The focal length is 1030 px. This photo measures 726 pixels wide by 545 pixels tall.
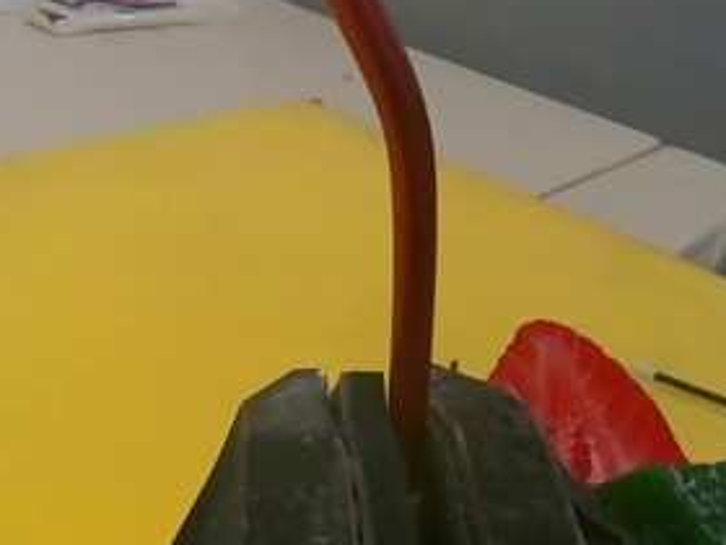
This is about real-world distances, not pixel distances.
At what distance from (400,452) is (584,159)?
0.585 m

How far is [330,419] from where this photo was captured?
77 mm

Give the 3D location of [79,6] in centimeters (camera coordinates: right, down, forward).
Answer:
(-19.0, -17.8, 68.1)

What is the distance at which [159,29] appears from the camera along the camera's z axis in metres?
0.712

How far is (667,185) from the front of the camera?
2.068ft

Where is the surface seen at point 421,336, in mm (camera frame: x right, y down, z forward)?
(5, 5, 83)

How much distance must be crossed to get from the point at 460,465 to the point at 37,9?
66.4cm

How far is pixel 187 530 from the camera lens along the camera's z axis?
68mm

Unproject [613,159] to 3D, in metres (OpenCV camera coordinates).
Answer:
(0.154, -0.069, 0.652)

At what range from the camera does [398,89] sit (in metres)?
0.074

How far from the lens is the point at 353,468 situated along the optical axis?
0.072m

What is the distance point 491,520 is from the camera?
67mm

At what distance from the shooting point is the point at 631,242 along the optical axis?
467 millimetres

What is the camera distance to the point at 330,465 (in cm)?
7.1
